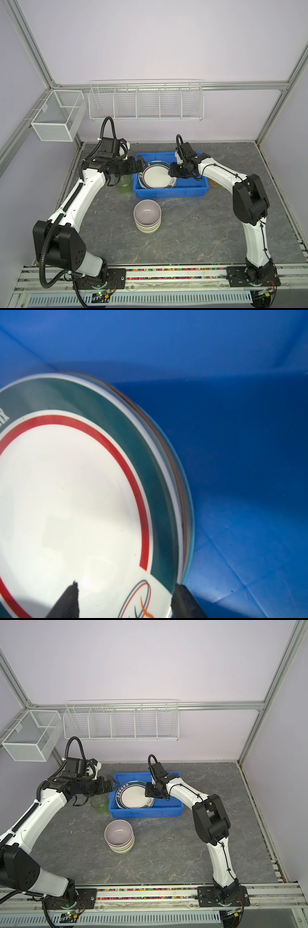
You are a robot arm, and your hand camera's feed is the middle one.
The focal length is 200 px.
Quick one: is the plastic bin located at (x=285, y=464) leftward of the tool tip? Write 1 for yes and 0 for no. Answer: 0
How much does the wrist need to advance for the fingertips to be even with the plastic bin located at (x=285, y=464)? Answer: 5.5cm
